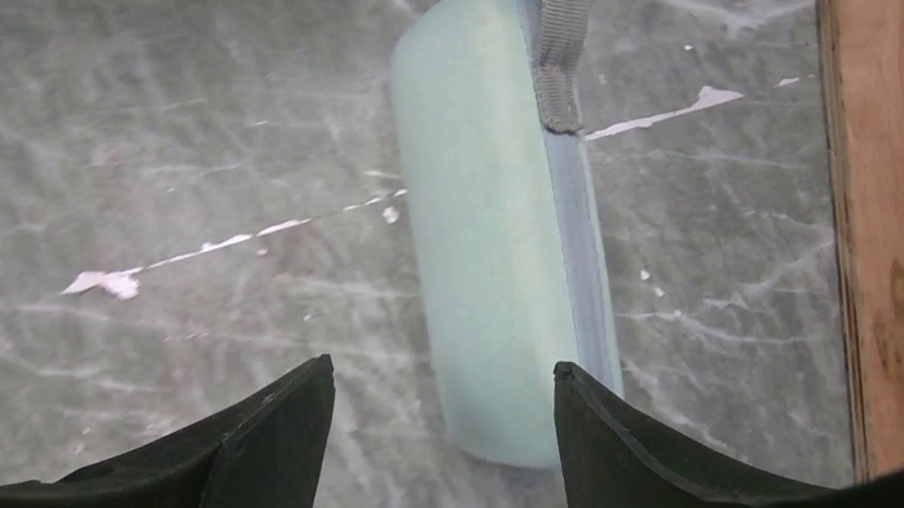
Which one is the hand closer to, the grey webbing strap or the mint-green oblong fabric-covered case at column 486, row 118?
the mint-green oblong fabric-covered case
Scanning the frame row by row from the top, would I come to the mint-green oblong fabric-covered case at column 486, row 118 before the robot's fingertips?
yes
